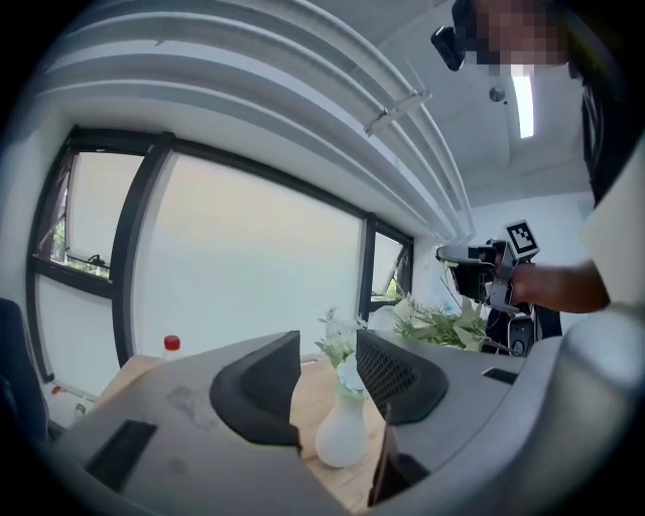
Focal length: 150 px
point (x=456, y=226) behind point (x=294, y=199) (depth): 0.77m
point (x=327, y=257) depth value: 1.17m
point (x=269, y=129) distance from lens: 0.59m
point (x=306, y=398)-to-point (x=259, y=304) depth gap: 0.43m
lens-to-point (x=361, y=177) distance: 0.95m
